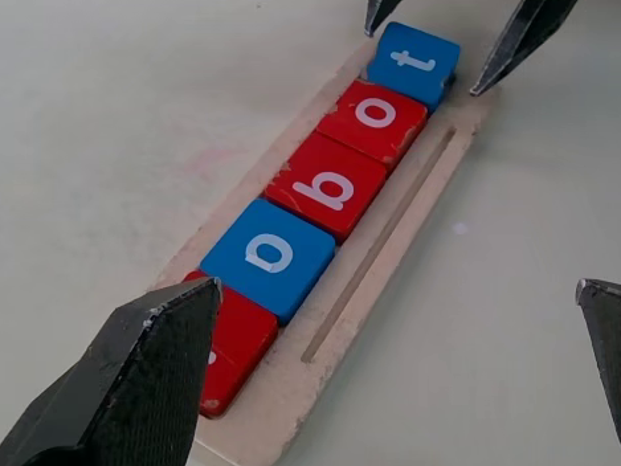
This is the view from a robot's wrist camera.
Give me the depth of the wooden tray at (x=395, y=224). [inches] Format: JSON
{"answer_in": 6.9}
So how far away from us is point (x=1, y=130) in this picture? [inches] Format: JSON
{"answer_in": 7.7}
Camera-to-point (x=203, y=15) range? [inches] Format: JSON
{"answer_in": 9.2}
Does point (x=103, y=164) lie farther from the camera than point (x=273, y=285)? Format: JSON
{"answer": true}
Find the distance between point (x=291, y=110) and the camera. [inches] Format: JSON
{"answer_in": 8.1}
